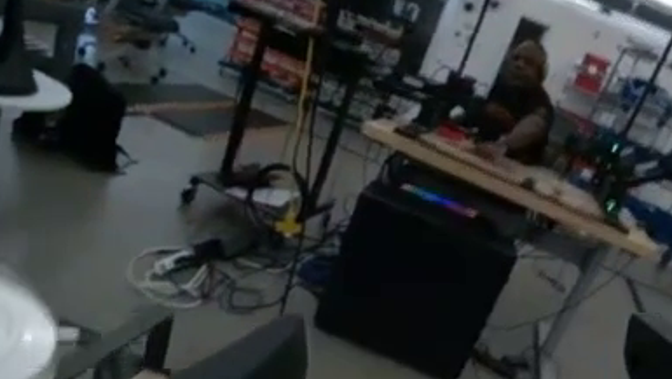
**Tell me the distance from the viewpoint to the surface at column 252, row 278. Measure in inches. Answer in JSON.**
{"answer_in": 92.0}

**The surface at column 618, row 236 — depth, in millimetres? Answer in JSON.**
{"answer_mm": 1943}

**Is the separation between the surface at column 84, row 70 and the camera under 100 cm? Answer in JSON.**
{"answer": false}

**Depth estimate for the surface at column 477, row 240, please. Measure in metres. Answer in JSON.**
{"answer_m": 1.893}

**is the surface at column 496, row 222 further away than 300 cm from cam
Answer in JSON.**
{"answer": false}

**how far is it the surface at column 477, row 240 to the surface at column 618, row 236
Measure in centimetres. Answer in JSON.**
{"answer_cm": 54.4}

